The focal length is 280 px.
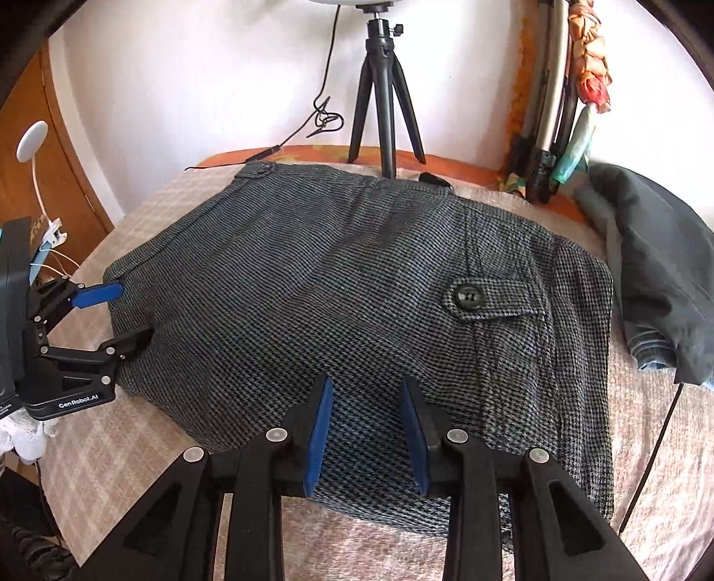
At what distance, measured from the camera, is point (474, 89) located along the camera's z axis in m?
0.266

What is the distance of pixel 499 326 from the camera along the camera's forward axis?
0.142 meters

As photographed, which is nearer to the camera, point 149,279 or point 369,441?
point 369,441

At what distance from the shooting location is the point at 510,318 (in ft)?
0.473

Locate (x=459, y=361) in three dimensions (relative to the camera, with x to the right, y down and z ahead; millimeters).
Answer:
(53, 36, 133)

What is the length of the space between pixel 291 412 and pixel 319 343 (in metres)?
0.058

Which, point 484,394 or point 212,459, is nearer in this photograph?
point 212,459

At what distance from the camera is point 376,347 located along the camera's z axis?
14.2cm

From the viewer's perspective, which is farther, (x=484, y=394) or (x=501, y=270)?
(x=501, y=270)

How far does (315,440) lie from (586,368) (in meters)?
0.153

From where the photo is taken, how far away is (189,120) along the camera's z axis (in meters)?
0.499

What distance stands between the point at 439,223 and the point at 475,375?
0.112 metres

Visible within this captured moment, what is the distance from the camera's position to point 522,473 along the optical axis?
0.055m

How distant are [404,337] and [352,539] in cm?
11.3

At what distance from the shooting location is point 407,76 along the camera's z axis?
293 millimetres

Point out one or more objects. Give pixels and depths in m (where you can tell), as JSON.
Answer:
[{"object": "black tripod", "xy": [381, 101], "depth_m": 0.253}, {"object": "dangling cable", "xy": [327, 119]}, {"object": "wooden cabinet", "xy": [65, 146]}, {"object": "black cable", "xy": [650, 463]}]

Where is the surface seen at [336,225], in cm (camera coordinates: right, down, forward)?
(-1.7, -5.3, 22.4)

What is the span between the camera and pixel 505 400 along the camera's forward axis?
0.110 metres
